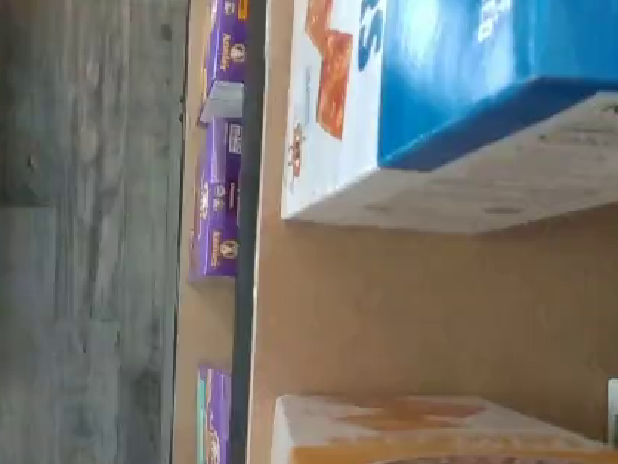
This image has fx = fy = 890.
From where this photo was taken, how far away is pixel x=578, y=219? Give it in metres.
0.346 metres
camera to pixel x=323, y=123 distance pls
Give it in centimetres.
25.7 centimetres
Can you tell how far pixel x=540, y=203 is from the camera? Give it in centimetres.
23.7 centimetres
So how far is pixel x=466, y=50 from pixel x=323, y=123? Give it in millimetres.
112 millimetres
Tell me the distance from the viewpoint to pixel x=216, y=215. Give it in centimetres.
77.4 centimetres
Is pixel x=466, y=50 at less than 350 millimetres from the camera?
yes
